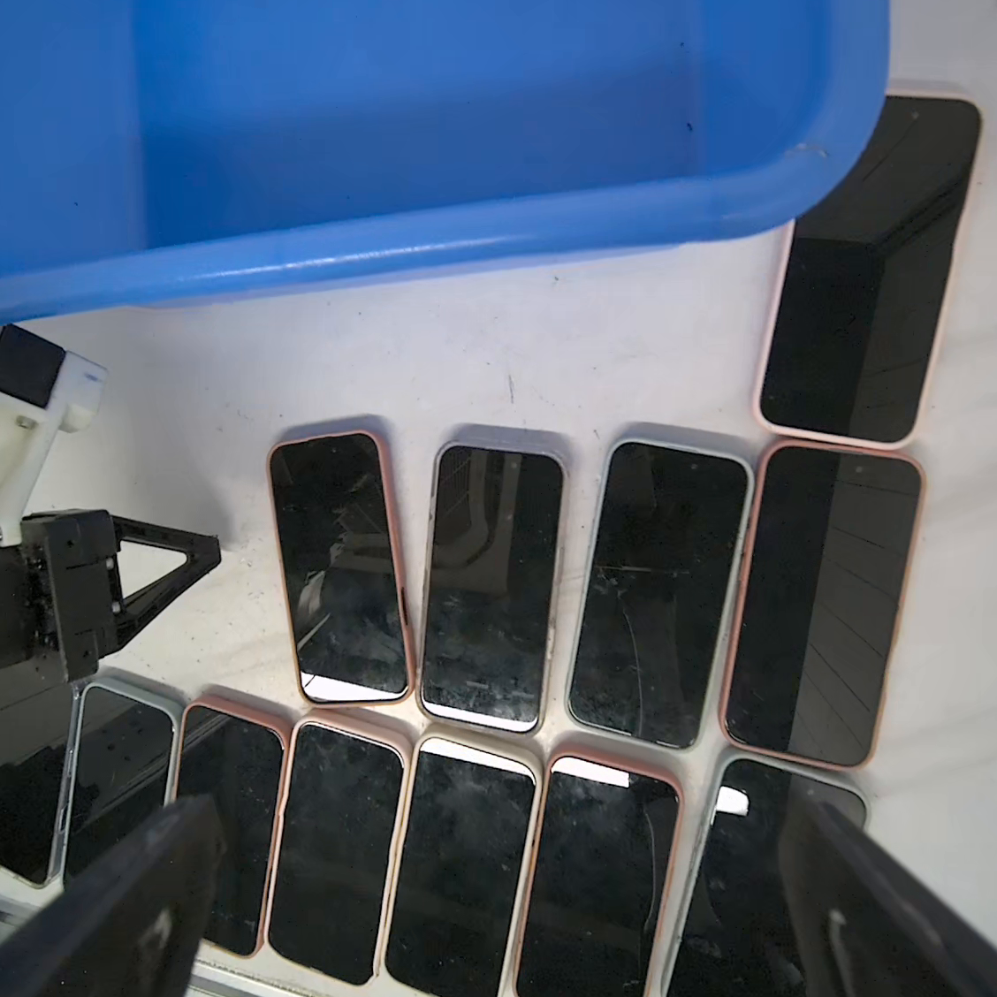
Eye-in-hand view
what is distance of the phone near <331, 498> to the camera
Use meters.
Approximately 0.344 m.
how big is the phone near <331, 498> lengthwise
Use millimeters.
Approximately 146 mm.
